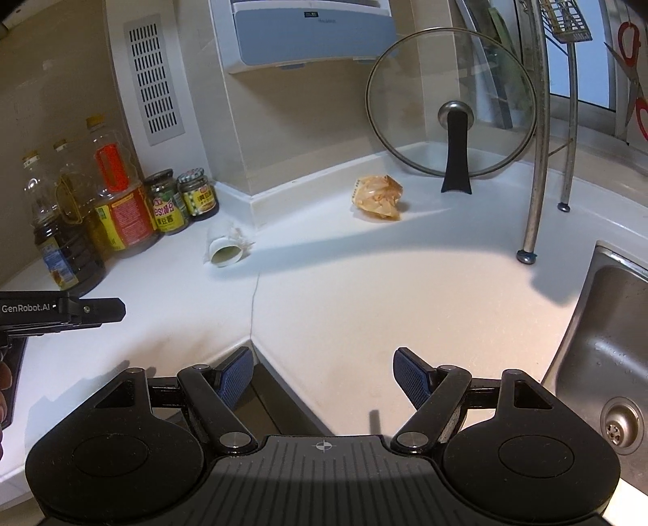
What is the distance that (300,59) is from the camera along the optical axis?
1.124 feet

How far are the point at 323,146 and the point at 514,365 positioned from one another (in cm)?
46.4

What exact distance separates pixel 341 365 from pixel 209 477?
0.22m

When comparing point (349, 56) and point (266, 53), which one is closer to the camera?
point (266, 53)

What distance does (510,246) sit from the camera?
1.191ft

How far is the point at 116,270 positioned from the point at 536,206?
27.13 inches

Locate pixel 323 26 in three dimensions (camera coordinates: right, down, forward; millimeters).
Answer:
(2, -376, 331)

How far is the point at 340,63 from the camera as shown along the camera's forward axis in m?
0.45

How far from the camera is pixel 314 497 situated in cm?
4.2

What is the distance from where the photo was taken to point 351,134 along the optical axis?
538 mm

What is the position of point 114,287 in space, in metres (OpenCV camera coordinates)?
(-0.361, 0.013, 0.440)

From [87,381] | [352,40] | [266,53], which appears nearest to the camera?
[87,381]

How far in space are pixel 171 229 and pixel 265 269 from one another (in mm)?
289

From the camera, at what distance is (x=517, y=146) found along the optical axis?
489mm

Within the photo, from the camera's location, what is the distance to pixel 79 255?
418 mm

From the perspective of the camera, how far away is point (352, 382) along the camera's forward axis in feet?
0.80

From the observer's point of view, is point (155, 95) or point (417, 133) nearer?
point (155, 95)

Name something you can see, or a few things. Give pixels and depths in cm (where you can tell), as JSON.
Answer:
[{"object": "steel sink", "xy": [608, 364]}, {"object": "paper cup", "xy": [226, 250], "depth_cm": 42.8}, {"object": "wrapper", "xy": [379, 197], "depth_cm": 44.9}]
